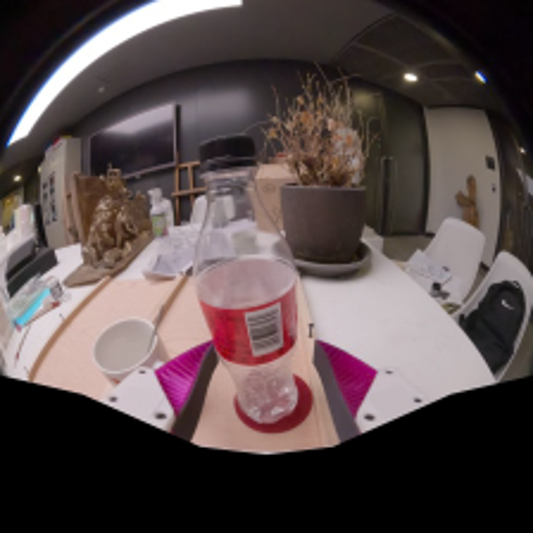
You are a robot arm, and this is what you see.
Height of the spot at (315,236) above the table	9 centimeters
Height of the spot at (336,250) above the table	6 centimeters
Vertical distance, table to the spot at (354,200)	17 centimeters
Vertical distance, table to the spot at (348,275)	0 centimeters
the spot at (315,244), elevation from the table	7 centimeters
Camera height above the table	23 centimeters
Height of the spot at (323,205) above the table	16 centimeters
